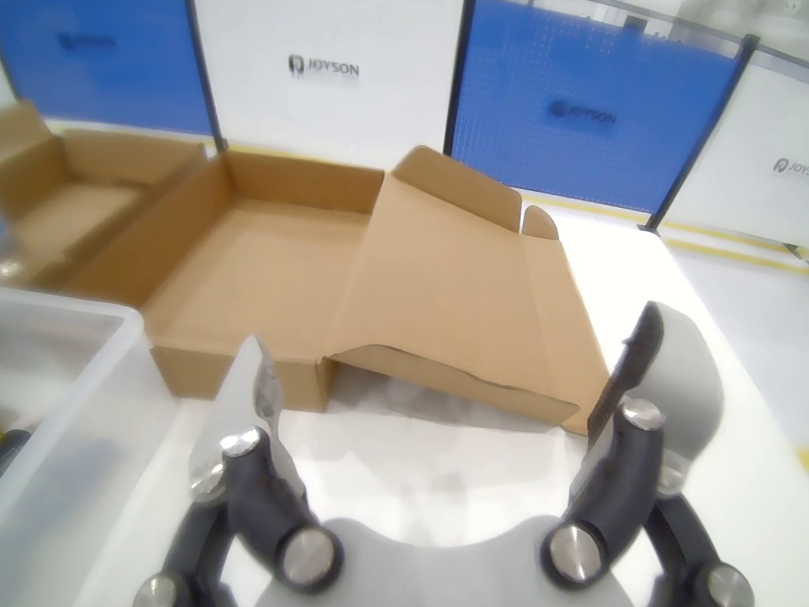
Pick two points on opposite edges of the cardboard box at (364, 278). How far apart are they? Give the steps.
Real size ≈ 49.3 cm
Edge pixels: (97, 256), (579, 296)
Apparent size = √((579 - 97)² + (296 - 256)²) = 484 px
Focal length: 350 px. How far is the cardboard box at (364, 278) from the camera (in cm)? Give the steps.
Depth = focal length · real size / apparent size = 350 · 49.3 / 484 = 35.7 cm
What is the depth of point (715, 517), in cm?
27.2
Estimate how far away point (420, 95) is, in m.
2.020
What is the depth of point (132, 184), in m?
0.463
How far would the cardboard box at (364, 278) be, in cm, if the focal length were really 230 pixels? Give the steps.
Depth = focal length · real size / apparent size = 230 · 49.3 / 484 = 23.4 cm
